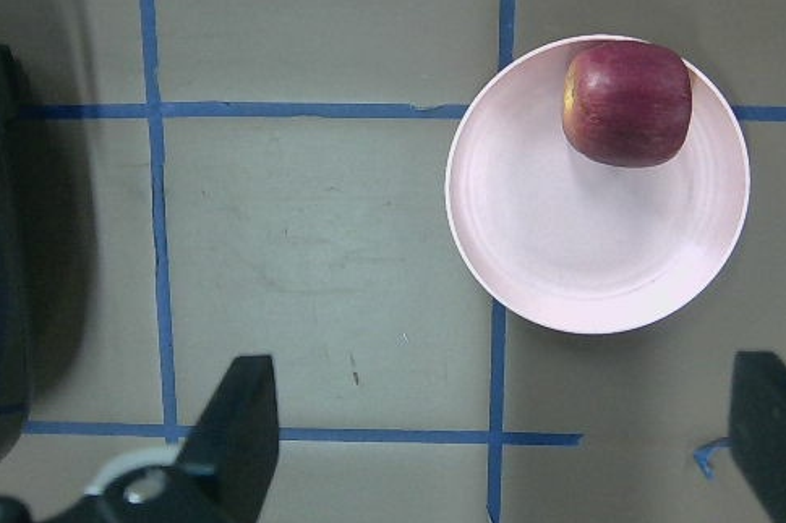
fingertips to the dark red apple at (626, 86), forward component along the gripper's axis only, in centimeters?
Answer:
28.8
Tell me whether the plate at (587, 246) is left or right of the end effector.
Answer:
right
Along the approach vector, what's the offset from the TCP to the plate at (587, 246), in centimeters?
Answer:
35.8
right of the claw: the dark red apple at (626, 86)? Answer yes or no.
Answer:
yes
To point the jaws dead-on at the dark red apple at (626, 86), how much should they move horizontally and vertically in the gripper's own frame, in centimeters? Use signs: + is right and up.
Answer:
(8.4, 3.9)
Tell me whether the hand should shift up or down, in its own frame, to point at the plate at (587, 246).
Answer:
down
